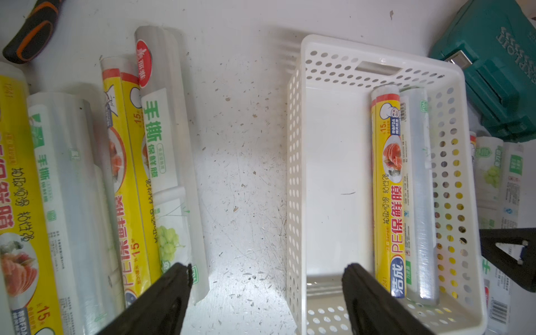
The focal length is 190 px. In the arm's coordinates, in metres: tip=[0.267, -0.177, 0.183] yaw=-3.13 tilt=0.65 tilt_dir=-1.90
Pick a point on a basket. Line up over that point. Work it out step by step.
Basket: at (341, 69)
Where the gripper would land: (236, 222)
Error right in the picture ~ 0.141 m
Error up in the picture ~ 0.204 m
Picture right, in the arm's axes = (cos(yaw), sin(yaw)) = (cos(-3.13), sin(-3.13)) = (-1.000, -0.012)
Picture up, in the arm's axes = (-sin(yaw), cos(yaw)) = (0.012, -1.000)
Move = error right * picture right + error up * picture up = 0.141 * (-1.000, -0.012) + 0.204 * (0.012, -1.000) = (-0.139, -0.206) m
Goal = tip + move = (0.267, -0.177) + (-0.139, -0.206) = (0.128, -0.383) m
Distance to move = sqrt((-0.139)**2 + (-0.206)**2) = 0.249 m
Lined up before the move (within 0.02 m)? 0.249 >= 0.02, so no
